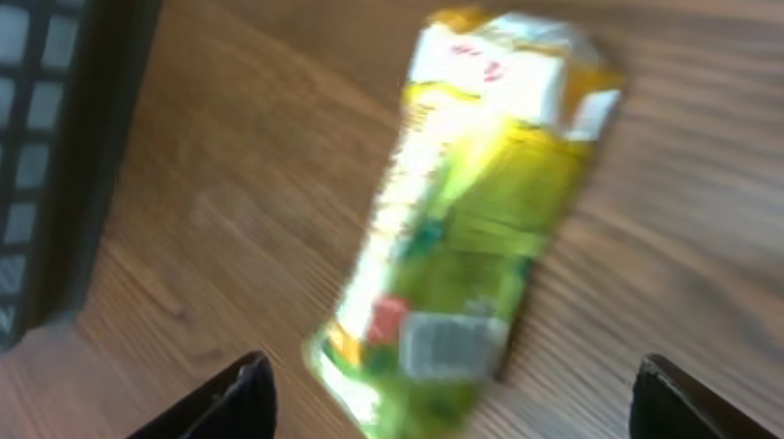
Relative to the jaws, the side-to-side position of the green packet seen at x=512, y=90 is 0.6 in right.
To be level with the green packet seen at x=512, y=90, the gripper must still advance 3.0 in.
